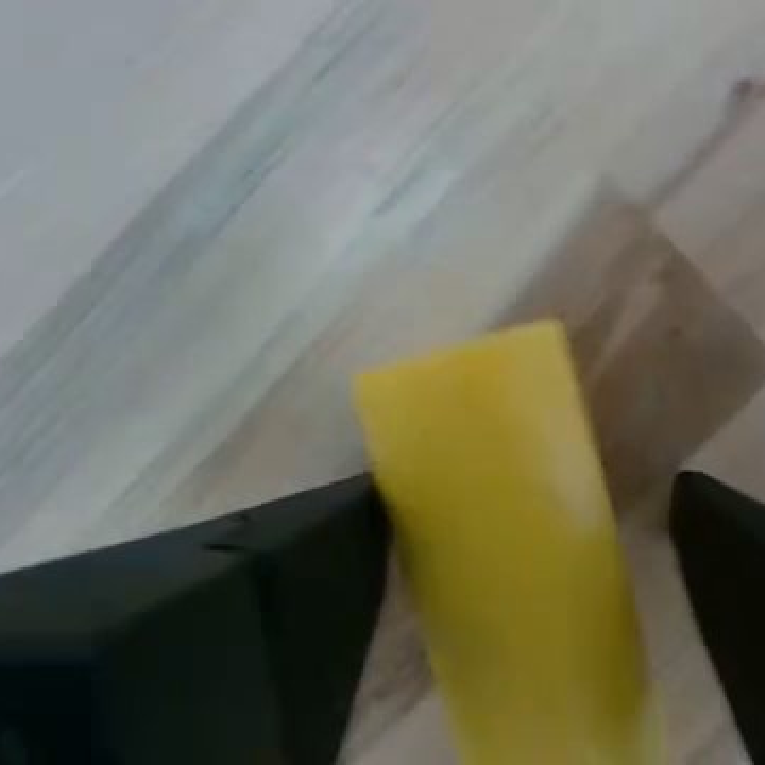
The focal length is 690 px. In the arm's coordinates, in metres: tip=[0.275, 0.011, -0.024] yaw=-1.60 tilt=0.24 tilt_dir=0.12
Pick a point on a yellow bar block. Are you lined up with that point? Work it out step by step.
Yellow bar block: at (508, 530)
Going straight down, the gripper lands at: (536, 508)
Offset right in the image ≈ -0.005 m
Offset up in the image ≈ 0.006 m (measured in the arm's xy plane; from this camera angle, the point appears below the landing spot)
Image right, in the arm's axes = (cos(yaw), sin(yaw)) = (cos(-1.60), sin(-1.60)) = (-0.029, -1.000)
Image up, in the arm's axes = (-sin(yaw), cos(yaw)) = (1.000, -0.029)
Move = offset right · image right + offset up · image up = -0.005 · (-0.029, -1.000) + 0.006 · (1.000, -0.029) = (0.006, 0.005) m
New position = tip + move = (0.275, 0.011) + (0.006, 0.005) = (0.281, 0.016) m
Distance to move = √(0.006² + 0.005²) = 0.008 m
Lined up (within 0.02 m)? 0.008 < 0.02, so yes
